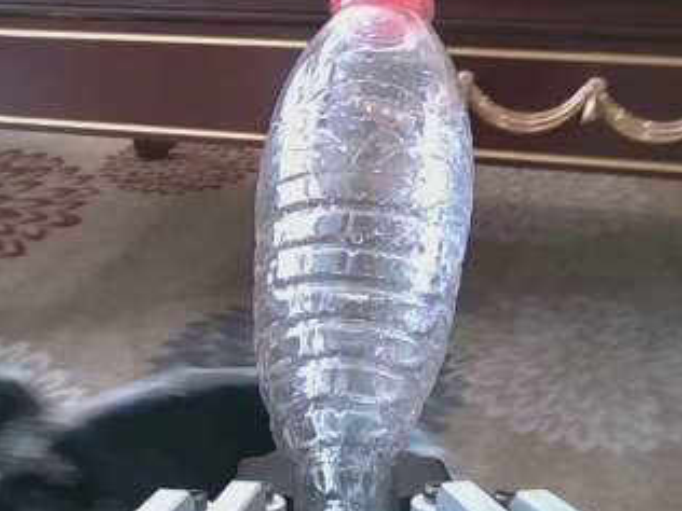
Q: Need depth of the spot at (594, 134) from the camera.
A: Roughly 74.1cm
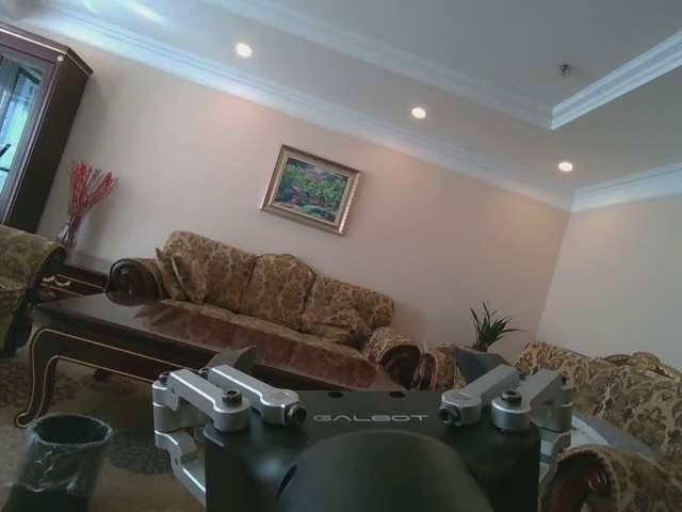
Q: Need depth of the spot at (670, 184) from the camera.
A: Roughly 312.7cm
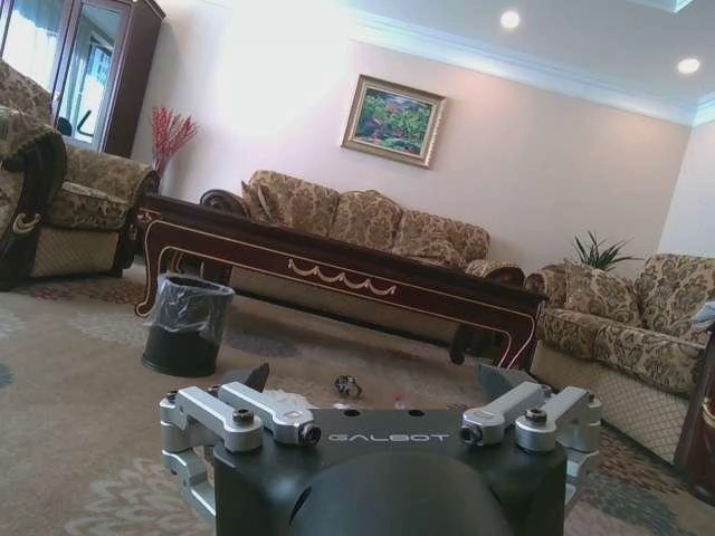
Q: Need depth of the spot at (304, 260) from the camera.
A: Roughly 179.4cm
